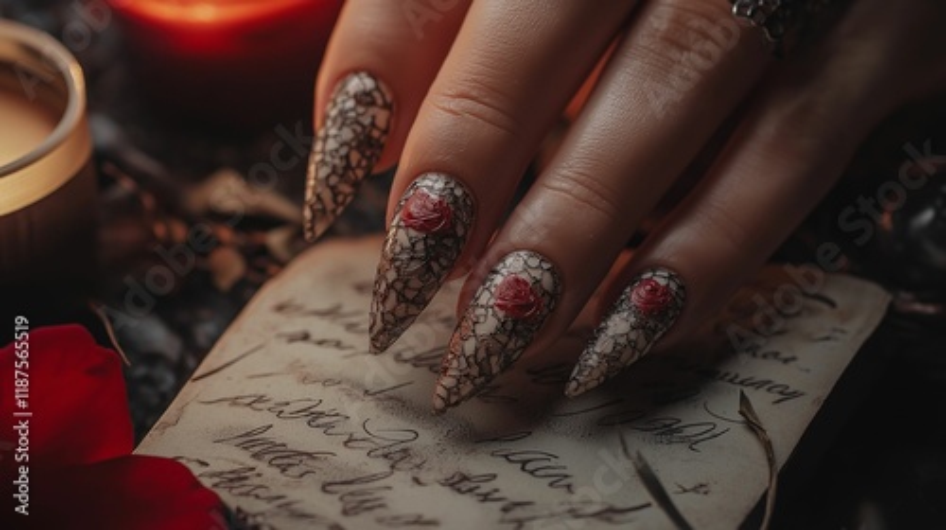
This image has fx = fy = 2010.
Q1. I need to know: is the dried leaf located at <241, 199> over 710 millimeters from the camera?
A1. no

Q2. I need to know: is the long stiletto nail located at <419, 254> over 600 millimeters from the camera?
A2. no

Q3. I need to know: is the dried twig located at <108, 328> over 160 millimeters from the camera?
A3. yes

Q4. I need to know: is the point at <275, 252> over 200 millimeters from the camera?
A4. yes

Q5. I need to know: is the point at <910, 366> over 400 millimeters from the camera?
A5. no

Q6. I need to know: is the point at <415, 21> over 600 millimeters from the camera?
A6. no

